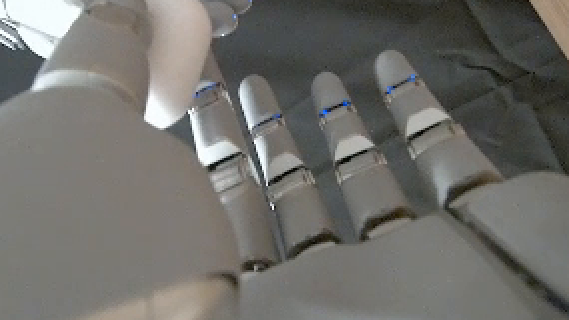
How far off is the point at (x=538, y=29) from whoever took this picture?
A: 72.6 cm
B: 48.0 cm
B
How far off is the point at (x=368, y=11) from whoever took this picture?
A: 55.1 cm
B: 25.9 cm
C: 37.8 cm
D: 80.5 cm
A
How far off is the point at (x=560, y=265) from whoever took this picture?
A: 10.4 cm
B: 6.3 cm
B
